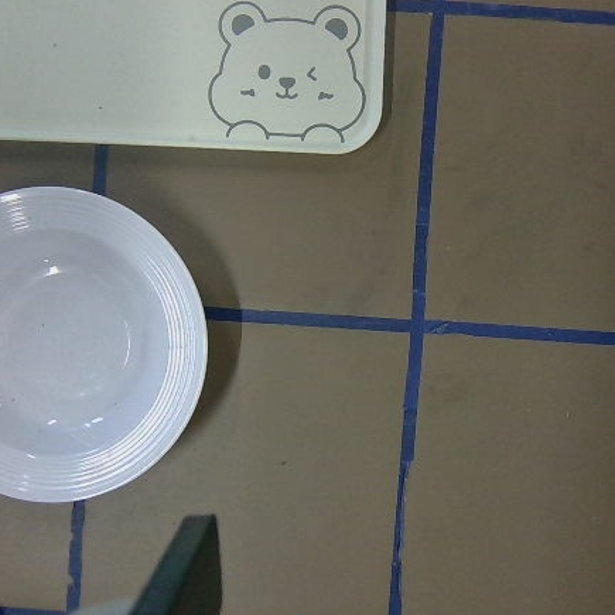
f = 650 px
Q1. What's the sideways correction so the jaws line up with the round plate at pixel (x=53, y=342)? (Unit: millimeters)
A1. left: 249

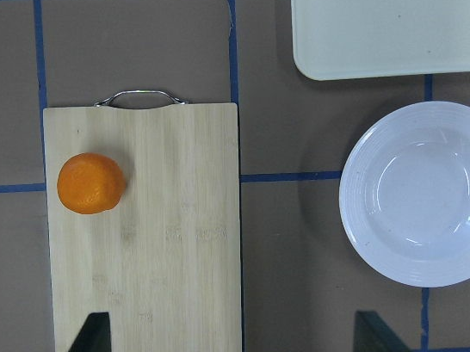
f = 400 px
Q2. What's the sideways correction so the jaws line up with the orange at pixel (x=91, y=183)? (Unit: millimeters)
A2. left: 129

